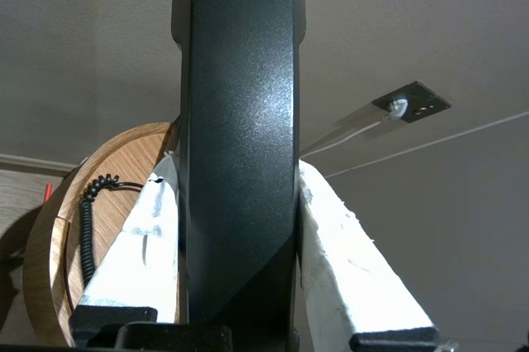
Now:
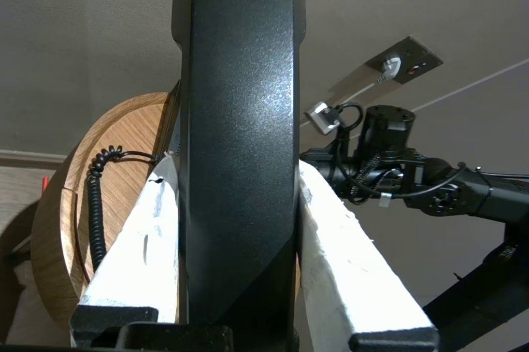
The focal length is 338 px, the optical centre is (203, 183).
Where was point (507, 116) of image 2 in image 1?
[513, 165]
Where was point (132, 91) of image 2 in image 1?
[138, 113]
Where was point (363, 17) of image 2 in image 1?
[371, 61]
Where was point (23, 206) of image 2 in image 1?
[24, 211]
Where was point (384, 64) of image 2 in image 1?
[391, 105]
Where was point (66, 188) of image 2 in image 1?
[59, 217]
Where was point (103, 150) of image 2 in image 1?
[100, 177]
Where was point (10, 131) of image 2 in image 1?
[17, 140]
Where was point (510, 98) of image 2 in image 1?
[517, 146]
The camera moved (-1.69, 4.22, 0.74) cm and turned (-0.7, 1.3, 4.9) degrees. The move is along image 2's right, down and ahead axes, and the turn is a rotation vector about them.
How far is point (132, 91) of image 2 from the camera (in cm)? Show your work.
Match in image 1: (138, 113)
Lens distortion: small
Without the rotation = (138, 113) rotated by (0.7, -1.3, -4.9) degrees = (124, 115)
Shift in y = 115 - 91 = 24 px
Pixels from centre = 115 - 183 = -68 px
Depth = (focal length × move down - pixels from centre × move ahead) / shift = (338 × 4.22 - (-68) × 0.74) / 24 = (1426.36 - (-50.32)) / 24 = 1476.68 / 24 = 61.5 cm
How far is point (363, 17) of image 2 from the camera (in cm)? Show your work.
Match in image 1: (371, 61)
Lens distortion: small
Without the rotation = (371, 61) rotated by (0.7, -1.3, -4.9) degrees = (351, 44)
Shift in y = 44 - 17 = 27 px
Pixels from centre = 44 - 183 = -139 px
Depth = (focal length × move down - pixels from centre × move ahead) / shift = (338 × 4.22 - (-139) × 0.74) / 27 = (1426.36 - (-102.86)) / 27 = 1529.22 / 27 = 56.6 cm
